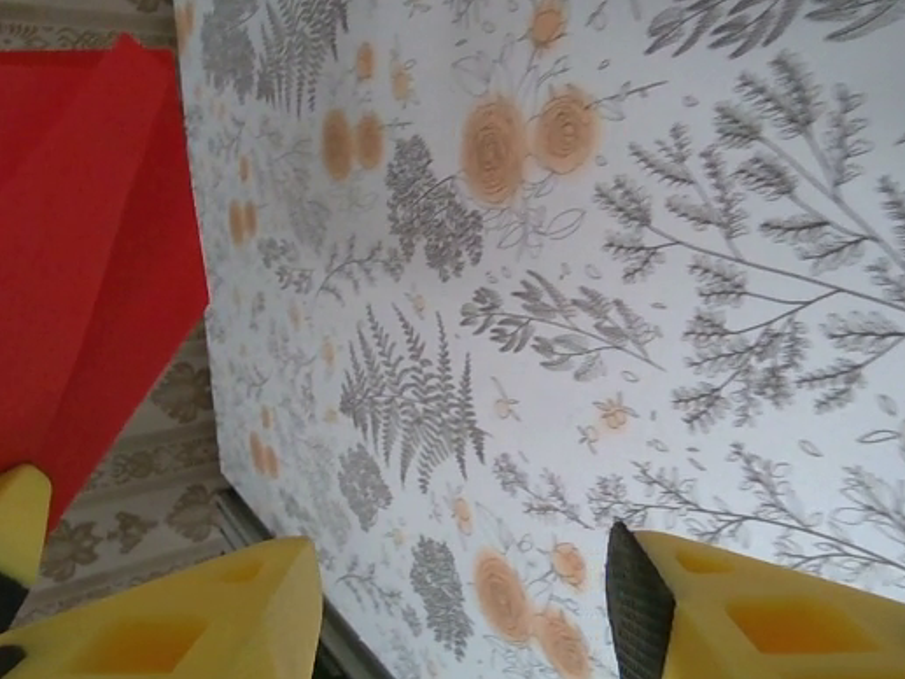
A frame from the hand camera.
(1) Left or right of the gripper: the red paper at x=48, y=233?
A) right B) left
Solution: B
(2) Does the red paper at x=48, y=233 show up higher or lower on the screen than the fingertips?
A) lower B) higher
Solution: B
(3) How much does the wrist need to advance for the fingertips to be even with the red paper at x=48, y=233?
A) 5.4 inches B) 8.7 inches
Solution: A
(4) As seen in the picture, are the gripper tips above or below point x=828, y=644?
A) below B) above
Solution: B
